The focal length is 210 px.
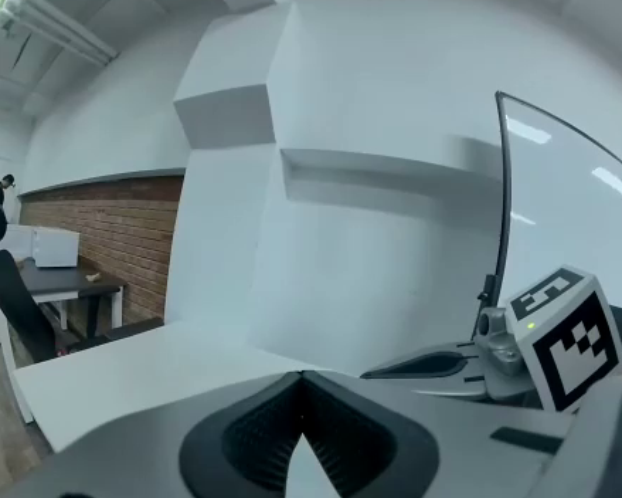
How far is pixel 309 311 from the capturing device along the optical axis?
843 mm

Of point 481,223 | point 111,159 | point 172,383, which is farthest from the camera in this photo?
point 111,159

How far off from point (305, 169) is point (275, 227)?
0.953 feet

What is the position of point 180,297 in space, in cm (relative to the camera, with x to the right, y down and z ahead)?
(-52.7, 18.9, 75.8)

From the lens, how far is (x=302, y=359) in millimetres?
831

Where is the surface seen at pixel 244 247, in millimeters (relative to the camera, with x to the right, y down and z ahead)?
(-229, -7, 714)

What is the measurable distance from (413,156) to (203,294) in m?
0.89

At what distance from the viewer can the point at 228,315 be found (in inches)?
27.83

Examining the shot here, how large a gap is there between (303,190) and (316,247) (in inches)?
9.66

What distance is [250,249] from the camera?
710mm

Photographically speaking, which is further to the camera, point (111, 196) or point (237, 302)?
point (111, 196)

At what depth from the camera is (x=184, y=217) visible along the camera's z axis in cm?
78.2

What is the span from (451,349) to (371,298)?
664mm

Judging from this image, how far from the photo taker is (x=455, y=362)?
0.14 meters

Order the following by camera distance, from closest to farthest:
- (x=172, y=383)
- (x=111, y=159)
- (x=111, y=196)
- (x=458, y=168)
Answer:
1. (x=172, y=383)
2. (x=458, y=168)
3. (x=111, y=159)
4. (x=111, y=196)

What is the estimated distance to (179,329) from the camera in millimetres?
656

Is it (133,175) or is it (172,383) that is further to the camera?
(133,175)

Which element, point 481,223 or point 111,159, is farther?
point 111,159

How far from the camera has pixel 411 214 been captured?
0.80 m

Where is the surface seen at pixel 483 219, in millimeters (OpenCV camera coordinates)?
(696, -132, 743)

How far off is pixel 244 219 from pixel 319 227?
30.1 centimetres

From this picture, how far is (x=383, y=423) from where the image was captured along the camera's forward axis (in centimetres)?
5.6

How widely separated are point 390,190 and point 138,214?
55.53 inches
